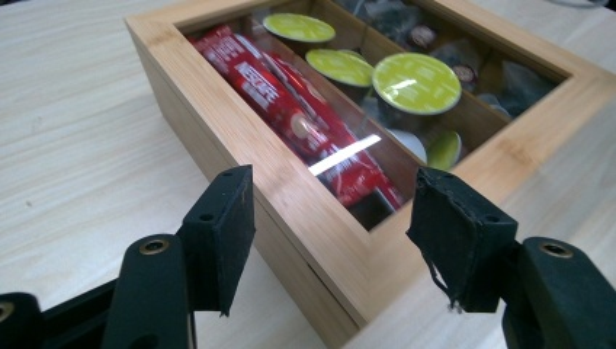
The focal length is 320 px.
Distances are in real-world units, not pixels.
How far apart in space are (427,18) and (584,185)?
0.19 meters

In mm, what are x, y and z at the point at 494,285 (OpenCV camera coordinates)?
(43, 25, 72)

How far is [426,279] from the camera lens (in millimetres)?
203

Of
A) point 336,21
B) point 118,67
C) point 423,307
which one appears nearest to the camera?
point 423,307

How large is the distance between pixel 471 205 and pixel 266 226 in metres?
0.10

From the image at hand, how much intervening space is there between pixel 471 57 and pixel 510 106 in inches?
2.30

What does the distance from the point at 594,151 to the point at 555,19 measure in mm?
248

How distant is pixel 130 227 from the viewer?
210 mm

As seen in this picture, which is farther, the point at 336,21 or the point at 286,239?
the point at 336,21

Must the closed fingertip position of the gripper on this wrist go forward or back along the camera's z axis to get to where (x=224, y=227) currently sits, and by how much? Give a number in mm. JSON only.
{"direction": "back", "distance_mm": 42}

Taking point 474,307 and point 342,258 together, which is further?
point 342,258

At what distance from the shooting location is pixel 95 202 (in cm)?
22.0

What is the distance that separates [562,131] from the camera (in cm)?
16.7

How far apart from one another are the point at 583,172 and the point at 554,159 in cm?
2.3

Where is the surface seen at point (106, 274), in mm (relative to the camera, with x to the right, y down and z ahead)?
(-124, 61, 192)

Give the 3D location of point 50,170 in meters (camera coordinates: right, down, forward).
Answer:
(-0.192, -0.003, 0.232)

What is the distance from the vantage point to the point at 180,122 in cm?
21.7

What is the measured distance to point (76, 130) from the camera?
0.26 meters

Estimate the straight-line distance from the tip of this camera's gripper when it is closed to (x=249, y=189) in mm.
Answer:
34

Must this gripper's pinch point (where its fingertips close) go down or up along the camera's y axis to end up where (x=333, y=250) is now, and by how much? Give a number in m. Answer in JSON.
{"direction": "down", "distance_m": 0.022}

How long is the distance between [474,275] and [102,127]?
0.29m

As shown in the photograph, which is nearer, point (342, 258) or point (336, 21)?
point (342, 258)

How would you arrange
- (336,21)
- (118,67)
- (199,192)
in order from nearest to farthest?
(199,192)
(336,21)
(118,67)

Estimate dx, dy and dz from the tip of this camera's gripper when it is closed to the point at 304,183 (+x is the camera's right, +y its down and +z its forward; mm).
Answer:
(-11, -3, 22)

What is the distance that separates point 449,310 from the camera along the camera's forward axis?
0.19 m

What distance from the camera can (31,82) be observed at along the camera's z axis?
0.29 m

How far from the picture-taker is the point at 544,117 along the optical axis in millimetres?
172
